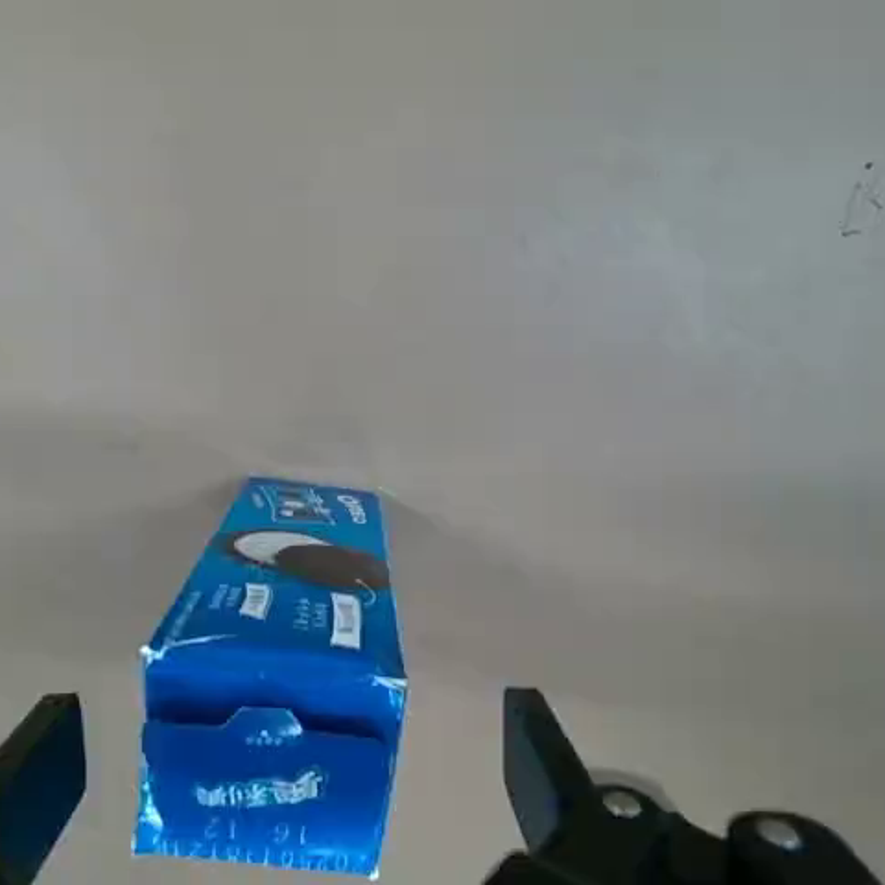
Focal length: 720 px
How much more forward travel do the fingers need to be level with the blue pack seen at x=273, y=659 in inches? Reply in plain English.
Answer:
Roughly 0.3 inches.
